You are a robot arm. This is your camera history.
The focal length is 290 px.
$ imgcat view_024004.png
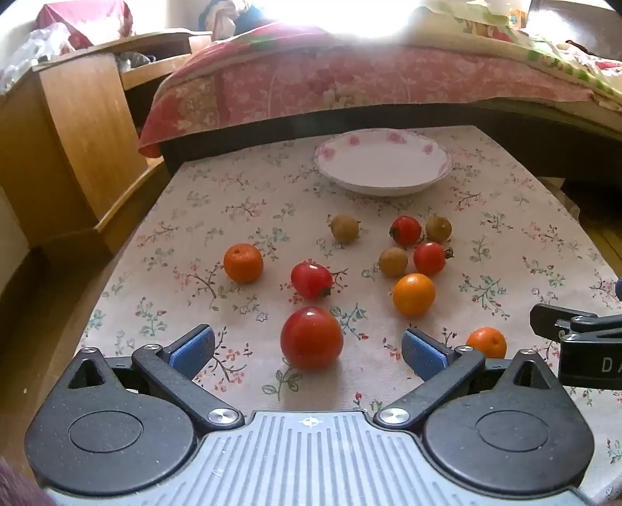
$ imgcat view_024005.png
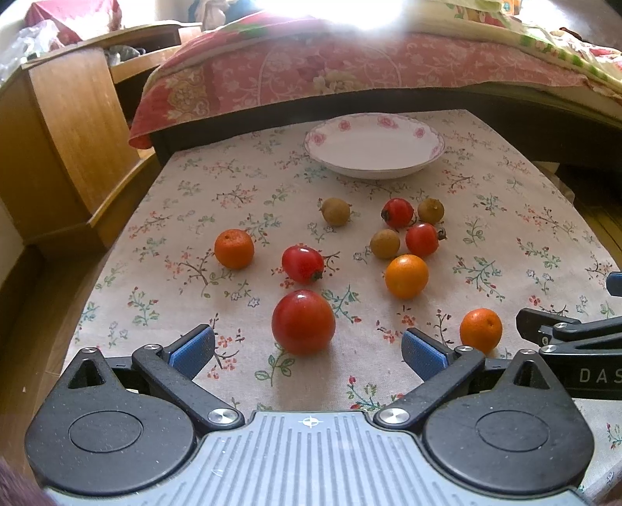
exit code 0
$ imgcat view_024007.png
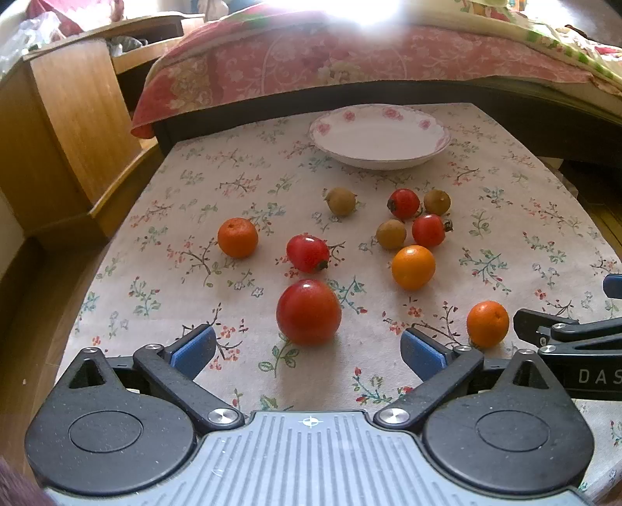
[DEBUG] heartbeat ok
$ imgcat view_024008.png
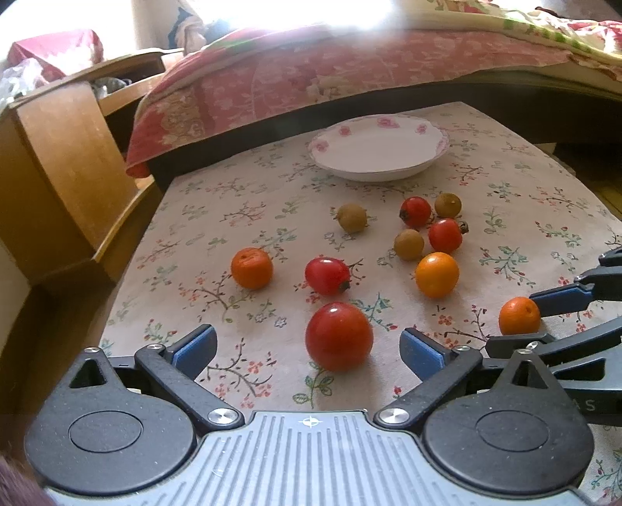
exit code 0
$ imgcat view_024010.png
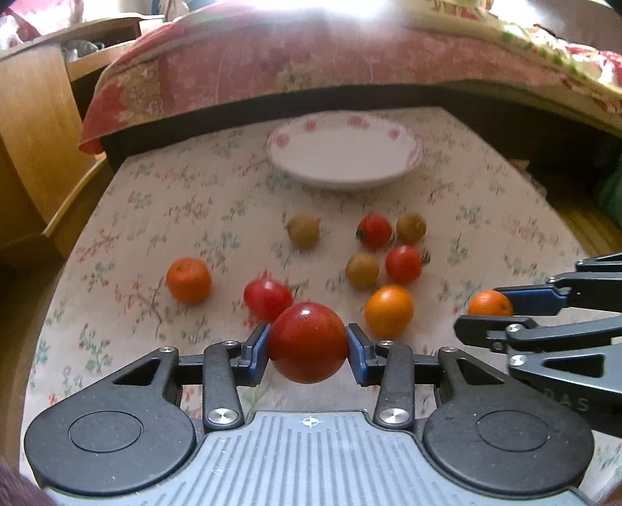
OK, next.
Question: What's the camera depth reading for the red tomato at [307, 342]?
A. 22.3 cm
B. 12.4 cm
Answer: B

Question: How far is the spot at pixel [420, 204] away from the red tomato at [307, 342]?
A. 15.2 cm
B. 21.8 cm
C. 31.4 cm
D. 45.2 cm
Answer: B

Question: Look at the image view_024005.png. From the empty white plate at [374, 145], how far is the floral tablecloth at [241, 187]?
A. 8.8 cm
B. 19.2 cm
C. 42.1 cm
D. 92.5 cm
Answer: B

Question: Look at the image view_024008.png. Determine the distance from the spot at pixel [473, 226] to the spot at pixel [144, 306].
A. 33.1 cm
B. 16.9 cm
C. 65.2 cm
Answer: A

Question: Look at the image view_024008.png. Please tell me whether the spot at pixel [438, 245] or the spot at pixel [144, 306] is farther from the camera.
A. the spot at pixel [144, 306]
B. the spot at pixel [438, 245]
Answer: A

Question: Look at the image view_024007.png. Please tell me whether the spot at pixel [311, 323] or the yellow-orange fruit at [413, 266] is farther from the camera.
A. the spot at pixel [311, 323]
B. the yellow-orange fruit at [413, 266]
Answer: B

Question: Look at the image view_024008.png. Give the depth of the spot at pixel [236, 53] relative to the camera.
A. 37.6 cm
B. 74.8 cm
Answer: A

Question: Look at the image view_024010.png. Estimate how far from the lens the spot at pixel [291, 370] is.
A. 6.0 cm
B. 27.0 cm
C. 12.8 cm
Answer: C

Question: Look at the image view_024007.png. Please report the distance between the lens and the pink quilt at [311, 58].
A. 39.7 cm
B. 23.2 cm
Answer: A

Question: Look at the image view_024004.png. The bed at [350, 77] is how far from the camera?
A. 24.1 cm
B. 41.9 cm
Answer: B

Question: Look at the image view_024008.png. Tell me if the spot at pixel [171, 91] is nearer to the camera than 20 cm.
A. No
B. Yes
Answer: A

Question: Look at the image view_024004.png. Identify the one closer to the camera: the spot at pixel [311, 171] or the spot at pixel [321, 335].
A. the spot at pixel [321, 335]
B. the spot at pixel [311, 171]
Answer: A

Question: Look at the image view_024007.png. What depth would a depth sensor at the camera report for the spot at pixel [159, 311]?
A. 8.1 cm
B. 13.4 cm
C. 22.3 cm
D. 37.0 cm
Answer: C

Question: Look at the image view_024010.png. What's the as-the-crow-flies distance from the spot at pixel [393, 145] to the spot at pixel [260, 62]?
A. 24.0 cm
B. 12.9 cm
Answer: A

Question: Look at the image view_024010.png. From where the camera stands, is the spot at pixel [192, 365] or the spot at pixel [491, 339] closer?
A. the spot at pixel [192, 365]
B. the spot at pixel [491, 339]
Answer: A

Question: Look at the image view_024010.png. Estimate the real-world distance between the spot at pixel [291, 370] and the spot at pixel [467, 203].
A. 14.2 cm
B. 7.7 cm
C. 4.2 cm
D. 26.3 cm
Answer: D

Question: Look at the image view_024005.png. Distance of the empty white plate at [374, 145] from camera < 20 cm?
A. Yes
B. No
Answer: B

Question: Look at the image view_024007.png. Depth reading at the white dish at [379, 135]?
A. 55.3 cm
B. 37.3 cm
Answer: B

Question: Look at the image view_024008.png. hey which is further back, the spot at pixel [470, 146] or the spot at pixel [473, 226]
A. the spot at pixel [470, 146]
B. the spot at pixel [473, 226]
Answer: A

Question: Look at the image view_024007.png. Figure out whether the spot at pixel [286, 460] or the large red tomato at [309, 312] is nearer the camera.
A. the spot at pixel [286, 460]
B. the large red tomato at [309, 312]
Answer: A

